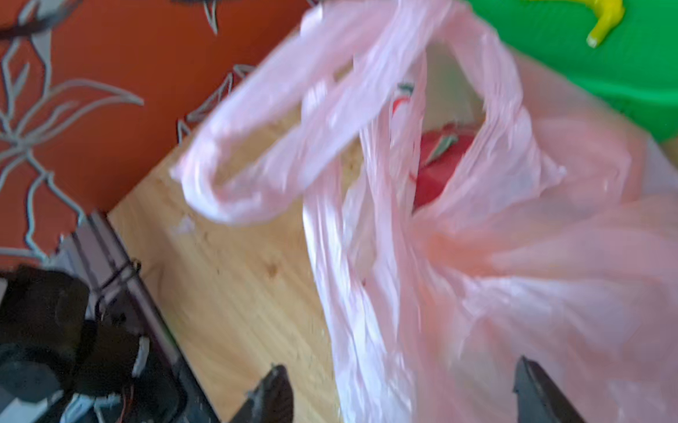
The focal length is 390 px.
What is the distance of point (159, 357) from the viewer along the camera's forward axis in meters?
0.469

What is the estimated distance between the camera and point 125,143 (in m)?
0.692

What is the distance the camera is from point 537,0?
449 millimetres

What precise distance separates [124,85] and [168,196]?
18.3cm

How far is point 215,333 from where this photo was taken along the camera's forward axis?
45.6 centimetres

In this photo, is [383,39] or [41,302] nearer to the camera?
[383,39]

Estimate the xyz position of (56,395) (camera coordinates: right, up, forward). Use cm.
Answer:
(-26.0, -15.9, 44.5)

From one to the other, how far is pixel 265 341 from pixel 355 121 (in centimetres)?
32.4

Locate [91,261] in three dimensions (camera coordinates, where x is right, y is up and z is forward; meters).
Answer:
(-0.343, -0.061, 0.637)

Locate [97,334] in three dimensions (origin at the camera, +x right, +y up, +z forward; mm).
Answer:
(-226, -107, 440)

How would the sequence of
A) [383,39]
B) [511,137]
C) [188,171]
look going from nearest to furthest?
1. [188,171]
2. [383,39]
3. [511,137]

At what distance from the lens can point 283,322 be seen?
41.9 centimetres

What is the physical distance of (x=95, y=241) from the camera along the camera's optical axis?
65.7cm

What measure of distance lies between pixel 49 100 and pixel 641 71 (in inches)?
29.67

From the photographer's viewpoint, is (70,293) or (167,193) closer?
(70,293)

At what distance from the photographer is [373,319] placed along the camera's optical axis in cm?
15.1

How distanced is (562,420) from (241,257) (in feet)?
1.470

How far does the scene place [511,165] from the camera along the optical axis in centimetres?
18.4

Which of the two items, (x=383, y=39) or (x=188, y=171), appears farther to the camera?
(x=383, y=39)

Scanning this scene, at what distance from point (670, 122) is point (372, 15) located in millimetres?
269

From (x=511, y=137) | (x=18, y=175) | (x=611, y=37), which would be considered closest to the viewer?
(x=511, y=137)

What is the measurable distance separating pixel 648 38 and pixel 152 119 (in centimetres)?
72.0

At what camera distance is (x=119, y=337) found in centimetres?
45.7
